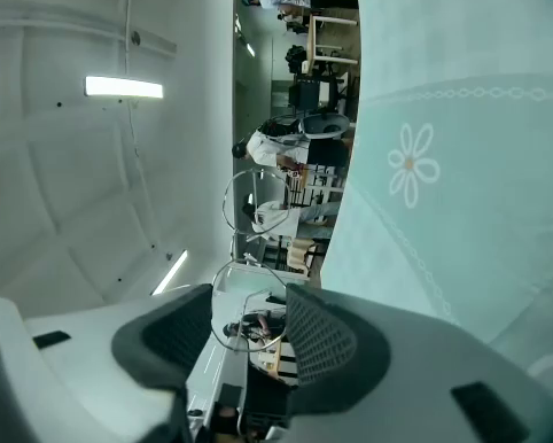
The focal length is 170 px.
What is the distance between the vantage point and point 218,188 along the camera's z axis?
3586 millimetres

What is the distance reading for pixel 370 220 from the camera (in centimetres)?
42.4

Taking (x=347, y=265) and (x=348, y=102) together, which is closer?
(x=347, y=265)

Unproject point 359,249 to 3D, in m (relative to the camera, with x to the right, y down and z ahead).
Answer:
(0.226, 0.078, 0.463)

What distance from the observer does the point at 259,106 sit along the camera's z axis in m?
5.213

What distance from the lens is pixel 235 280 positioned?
441.4 centimetres

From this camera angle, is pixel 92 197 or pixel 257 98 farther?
pixel 257 98

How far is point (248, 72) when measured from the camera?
4.582 meters

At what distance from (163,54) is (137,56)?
69.4 cm

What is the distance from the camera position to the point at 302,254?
9.445ft

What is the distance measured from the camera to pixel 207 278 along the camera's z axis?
4.044 meters

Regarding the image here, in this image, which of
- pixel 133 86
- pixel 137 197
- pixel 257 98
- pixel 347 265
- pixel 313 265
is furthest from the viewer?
pixel 257 98

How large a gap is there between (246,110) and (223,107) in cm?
318.0

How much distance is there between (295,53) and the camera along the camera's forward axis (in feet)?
9.037

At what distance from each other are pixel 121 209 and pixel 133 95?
6.301 feet

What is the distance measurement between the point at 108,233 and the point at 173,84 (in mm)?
3077

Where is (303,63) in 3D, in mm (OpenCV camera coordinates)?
(605, -2843, 2470)

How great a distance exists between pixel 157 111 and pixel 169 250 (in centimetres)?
319.3

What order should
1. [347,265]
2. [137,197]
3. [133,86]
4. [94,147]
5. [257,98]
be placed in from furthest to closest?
[257,98]
[137,197]
[94,147]
[133,86]
[347,265]

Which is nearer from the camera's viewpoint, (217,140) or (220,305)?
(217,140)

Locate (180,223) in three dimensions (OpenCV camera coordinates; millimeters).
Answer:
(-2483, 83, 4108)

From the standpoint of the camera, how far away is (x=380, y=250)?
0.360 metres

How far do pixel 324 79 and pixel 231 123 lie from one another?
177.3cm
